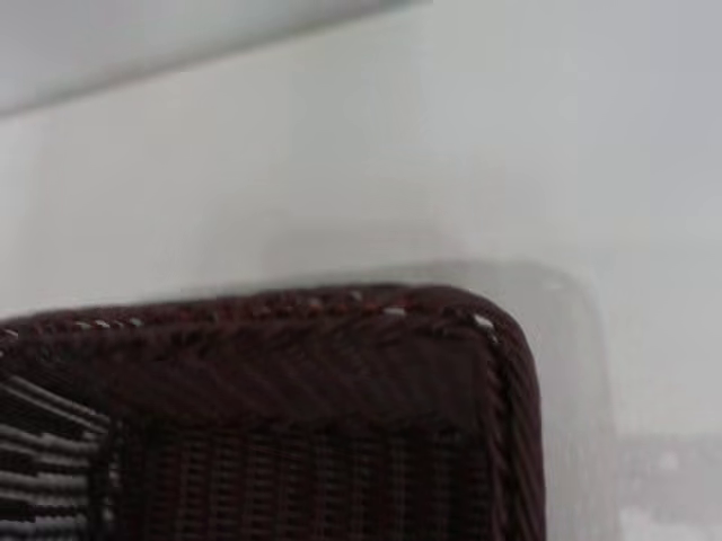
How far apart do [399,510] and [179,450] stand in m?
0.14

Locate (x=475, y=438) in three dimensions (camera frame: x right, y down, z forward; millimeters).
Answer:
(54, 85, 348)

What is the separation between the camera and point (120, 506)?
421 mm

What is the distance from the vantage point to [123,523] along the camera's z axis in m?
0.42

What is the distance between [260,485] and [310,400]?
6.7 cm

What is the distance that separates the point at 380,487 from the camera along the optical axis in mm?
361

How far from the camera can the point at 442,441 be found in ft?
1.16

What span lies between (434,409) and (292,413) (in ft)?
0.27

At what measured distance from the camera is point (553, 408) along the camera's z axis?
34.5cm

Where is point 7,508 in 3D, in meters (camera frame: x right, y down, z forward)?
(-0.201, 0.132, 0.383)

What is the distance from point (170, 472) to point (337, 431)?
113 millimetres

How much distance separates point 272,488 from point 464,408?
4.88 inches

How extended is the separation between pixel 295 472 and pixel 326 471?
0.02 m

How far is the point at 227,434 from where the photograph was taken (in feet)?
1.33

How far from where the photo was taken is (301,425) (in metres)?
0.39

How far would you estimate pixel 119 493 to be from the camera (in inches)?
16.67

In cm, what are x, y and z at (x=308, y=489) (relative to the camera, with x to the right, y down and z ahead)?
(-3.3, 12.0, 37.7)

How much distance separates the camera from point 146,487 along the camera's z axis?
420 millimetres
